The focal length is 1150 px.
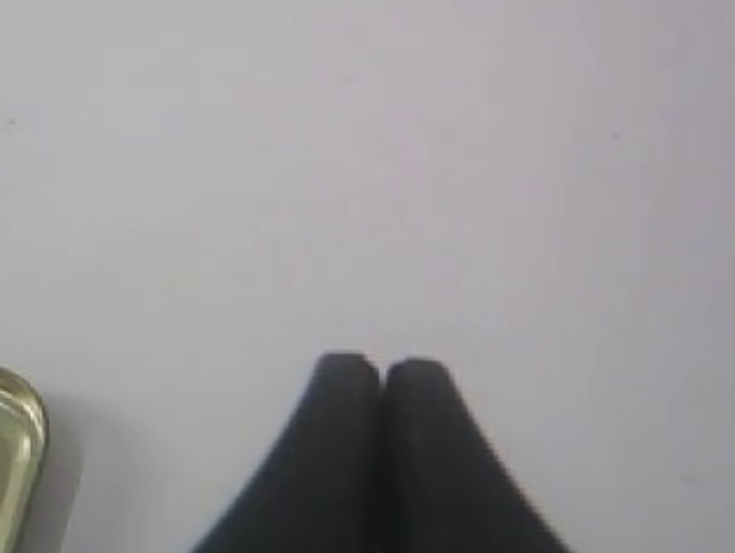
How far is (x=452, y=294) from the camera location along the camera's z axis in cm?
36.6

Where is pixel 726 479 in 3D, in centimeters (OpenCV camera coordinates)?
(9.8, 5.4, 32.4)

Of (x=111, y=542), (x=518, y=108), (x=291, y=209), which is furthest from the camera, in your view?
(x=518, y=108)

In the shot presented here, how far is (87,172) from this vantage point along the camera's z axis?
1.292ft

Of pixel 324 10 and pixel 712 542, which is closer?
pixel 712 542

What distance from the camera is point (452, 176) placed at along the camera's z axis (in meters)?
0.41

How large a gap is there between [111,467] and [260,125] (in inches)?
6.15

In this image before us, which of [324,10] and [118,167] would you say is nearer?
[118,167]

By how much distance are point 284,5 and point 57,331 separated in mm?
204

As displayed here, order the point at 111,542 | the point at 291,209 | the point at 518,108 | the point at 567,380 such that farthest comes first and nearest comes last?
the point at 518,108, the point at 291,209, the point at 567,380, the point at 111,542

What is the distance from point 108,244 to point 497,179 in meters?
0.14

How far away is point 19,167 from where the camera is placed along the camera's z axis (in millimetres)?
393

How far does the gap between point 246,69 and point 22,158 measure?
0.317ft

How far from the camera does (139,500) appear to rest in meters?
0.30

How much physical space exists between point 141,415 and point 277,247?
0.08m

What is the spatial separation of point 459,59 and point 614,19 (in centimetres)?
8.4

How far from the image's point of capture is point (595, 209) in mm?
403

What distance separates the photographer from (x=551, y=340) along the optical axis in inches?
13.96

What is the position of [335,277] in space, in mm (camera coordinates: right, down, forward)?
(-10, 0, 366)

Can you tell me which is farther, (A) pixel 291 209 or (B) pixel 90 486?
(A) pixel 291 209

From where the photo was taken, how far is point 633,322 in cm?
36.5

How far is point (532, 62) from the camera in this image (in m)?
0.47

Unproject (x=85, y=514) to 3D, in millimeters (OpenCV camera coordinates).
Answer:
(-70, 58, 298)
